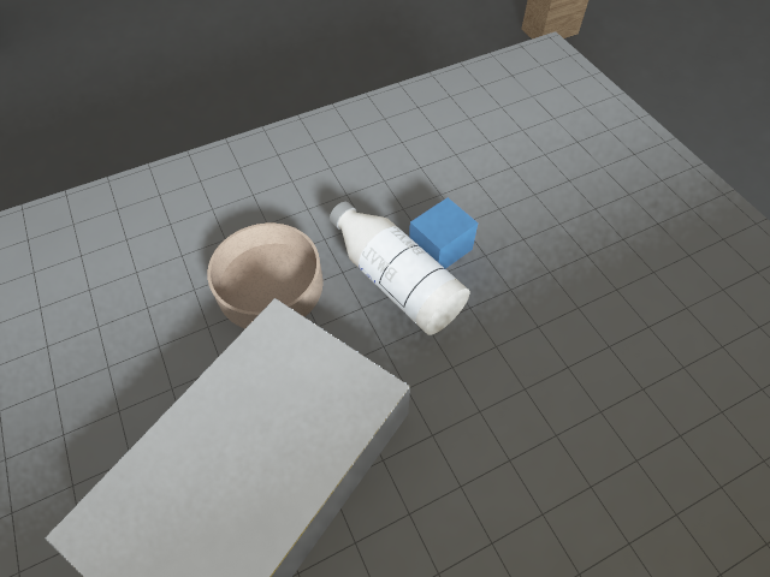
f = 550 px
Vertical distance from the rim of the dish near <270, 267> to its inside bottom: 3.3 centimeters
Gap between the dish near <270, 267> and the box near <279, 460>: 0.6 centimeters
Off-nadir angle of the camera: 33°
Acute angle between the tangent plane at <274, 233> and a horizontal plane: 90°
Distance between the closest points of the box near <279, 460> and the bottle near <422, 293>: 7.3 centimeters
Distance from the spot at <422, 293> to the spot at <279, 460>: 20.5 centimeters
